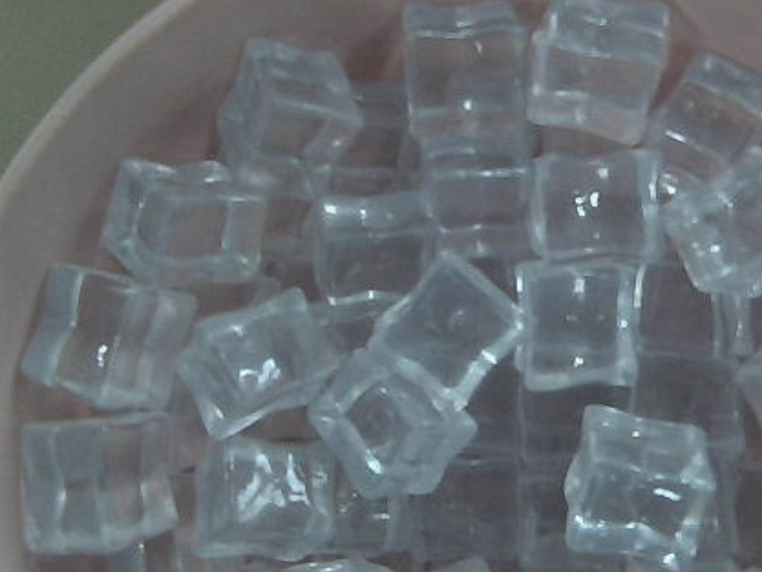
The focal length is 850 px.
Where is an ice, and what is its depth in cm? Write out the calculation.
Location: (110, 333)
Opposite edges: (39, 319), (173, 360)
Size in pixels = √((173 − 39)² + (360 − 319)²) = 140 px
True size ≈ 2.5 cm
Distance from the camera = focal length × true size ÷ size in pixels = 850 × 2.5 ÷ 140 = 15.2 cm
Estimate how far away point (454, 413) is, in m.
0.166
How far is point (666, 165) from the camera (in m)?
0.167
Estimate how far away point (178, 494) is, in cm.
16.5
